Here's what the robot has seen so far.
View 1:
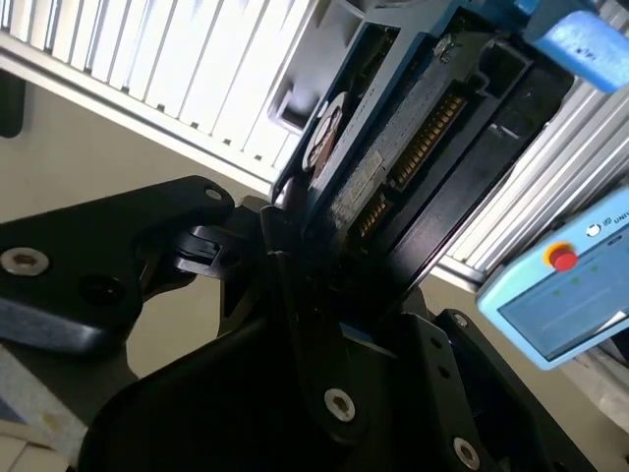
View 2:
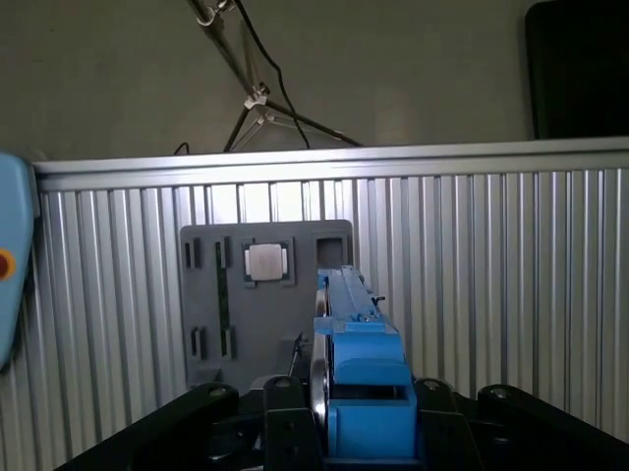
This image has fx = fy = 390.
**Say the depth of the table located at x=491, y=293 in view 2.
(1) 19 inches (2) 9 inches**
(1) 19 inches

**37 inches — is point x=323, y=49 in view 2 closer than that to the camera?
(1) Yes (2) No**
(2) No

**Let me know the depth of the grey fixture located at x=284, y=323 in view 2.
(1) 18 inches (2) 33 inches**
(1) 18 inches

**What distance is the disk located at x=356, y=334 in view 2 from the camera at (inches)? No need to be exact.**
4 inches.

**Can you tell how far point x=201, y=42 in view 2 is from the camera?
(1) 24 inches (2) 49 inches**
(2) 49 inches

